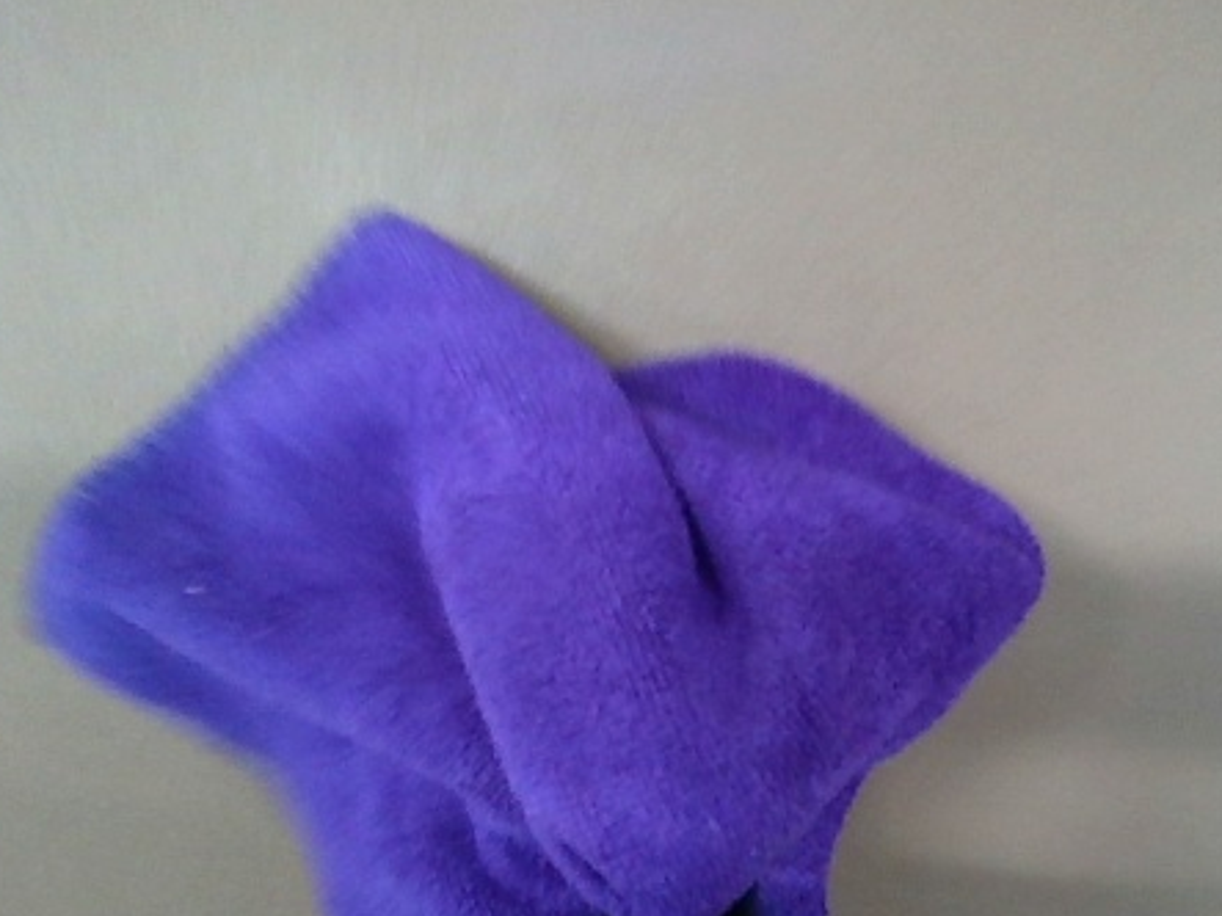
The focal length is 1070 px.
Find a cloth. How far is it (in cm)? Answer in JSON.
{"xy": [566, 635], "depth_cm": 13.4}
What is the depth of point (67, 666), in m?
0.201
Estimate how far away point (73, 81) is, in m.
0.190
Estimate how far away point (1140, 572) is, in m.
0.189
